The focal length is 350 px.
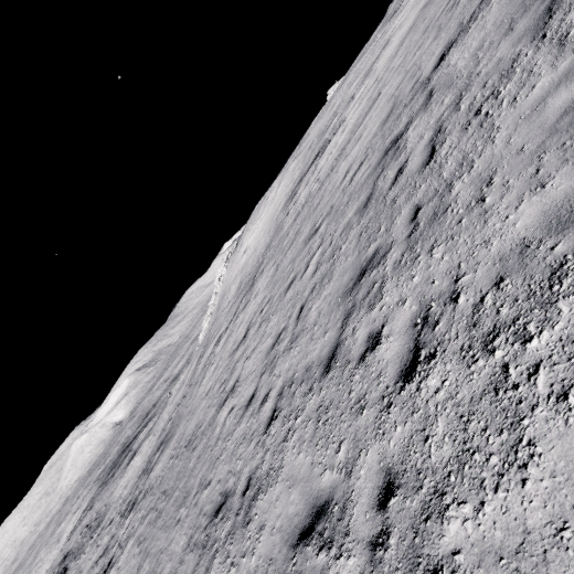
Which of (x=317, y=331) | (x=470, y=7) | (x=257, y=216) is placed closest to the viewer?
(x=317, y=331)

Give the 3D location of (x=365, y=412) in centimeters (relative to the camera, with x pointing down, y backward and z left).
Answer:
(157, -443, -97)

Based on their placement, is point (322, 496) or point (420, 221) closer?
point (322, 496)

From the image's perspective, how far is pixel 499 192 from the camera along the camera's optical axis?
4218 millimetres

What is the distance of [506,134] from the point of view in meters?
4.70

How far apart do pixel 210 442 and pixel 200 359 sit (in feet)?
53.4

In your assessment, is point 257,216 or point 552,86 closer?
point 552,86

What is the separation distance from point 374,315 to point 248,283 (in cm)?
1689

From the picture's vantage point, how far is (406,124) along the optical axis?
28.9ft

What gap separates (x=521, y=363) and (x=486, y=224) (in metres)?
1.84

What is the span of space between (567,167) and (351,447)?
367 cm

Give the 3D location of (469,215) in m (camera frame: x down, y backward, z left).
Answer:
(-0.86, -4.52, -2.22)

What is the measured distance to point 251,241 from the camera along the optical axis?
28736 millimetres

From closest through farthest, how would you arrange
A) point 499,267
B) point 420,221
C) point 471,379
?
point 471,379 → point 499,267 → point 420,221

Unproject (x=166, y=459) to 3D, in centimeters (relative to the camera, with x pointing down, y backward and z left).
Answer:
(931, -1836, 653)

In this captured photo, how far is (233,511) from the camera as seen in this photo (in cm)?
673

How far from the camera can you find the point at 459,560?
2554 mm

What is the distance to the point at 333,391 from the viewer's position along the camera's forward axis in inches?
214

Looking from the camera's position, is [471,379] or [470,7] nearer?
[471,379]

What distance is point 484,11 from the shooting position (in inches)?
311

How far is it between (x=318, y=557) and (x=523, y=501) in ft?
8.21

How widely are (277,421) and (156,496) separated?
12.5 m

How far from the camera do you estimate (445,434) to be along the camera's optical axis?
3.21 m
